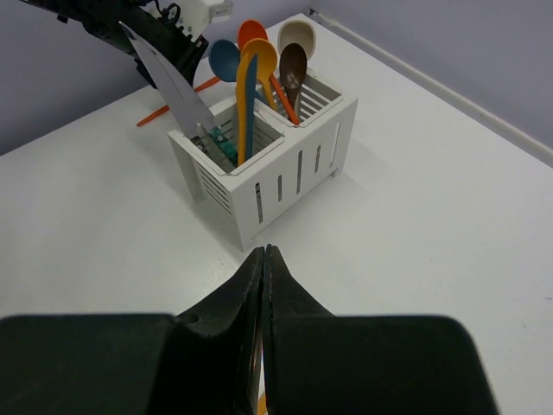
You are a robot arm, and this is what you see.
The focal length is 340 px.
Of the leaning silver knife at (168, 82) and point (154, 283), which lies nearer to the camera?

The leaning silver knife at (168, 82)

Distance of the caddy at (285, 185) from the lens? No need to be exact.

39 cm

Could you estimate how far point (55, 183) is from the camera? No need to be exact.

48 cm

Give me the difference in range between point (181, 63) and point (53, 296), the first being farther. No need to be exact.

7 cm

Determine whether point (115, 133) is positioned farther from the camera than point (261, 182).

Yes

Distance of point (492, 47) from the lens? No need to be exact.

51 cm

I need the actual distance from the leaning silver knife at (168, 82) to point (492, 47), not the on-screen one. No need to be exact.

48 cm

